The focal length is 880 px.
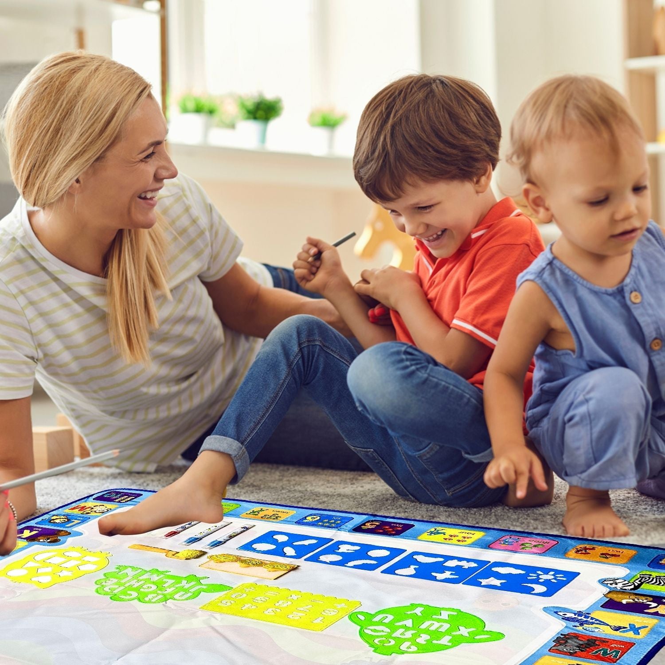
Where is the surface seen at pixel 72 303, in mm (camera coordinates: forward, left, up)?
(1160, 343, 38)

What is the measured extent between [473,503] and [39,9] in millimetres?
1704

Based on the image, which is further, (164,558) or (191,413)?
(191,413)

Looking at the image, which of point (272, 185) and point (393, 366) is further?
point (272, 185)

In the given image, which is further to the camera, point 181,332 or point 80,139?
point 181,332

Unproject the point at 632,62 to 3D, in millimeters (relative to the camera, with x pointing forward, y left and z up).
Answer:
(3086, -1051, 945)

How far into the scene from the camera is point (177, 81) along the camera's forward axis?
114 inches

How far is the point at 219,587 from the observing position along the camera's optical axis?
84cm

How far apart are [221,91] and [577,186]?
2423mm

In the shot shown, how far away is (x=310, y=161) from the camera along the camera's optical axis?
10.2ft

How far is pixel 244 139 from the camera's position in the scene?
9.99 ft

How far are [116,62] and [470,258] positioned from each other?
514 mm

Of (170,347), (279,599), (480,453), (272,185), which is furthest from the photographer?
(272,185)

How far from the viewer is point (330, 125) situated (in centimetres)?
328

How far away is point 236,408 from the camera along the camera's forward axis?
1085 mm

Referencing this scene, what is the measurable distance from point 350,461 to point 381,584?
0.56 m

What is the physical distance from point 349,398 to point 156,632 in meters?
0.44

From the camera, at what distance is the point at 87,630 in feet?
2.50

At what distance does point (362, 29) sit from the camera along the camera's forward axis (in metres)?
3.43

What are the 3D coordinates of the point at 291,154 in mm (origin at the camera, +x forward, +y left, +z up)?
(3018, 142, 610)

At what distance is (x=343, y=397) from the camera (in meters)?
1.12

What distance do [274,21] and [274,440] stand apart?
7.40ft

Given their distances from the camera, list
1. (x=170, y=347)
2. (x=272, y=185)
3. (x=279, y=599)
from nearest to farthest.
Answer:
(x=279, y=599), (x=170, y=347), (x=272, y=185)
